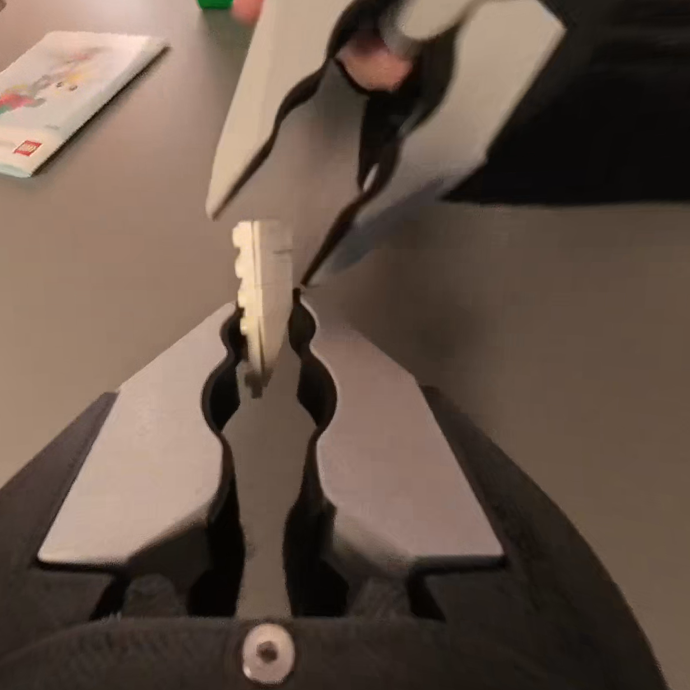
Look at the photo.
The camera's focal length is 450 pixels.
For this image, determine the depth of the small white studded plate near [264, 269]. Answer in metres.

0.115 m

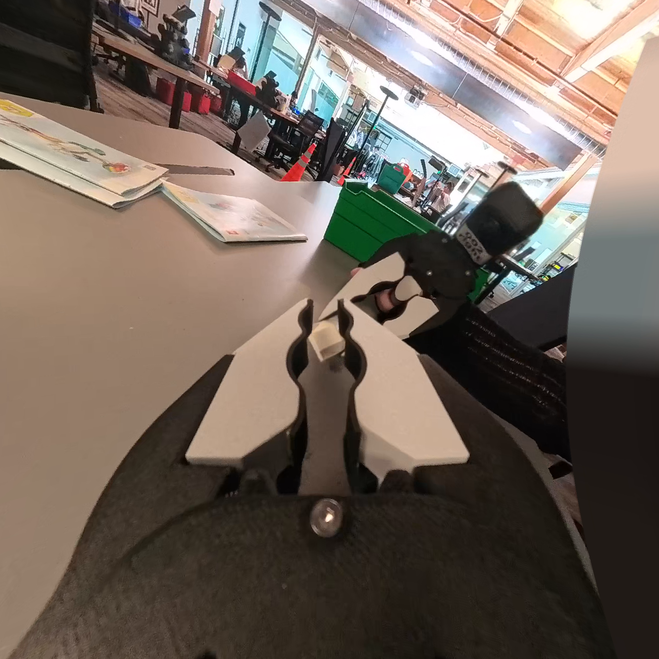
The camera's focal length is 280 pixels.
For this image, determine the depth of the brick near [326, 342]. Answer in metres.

0.230 m

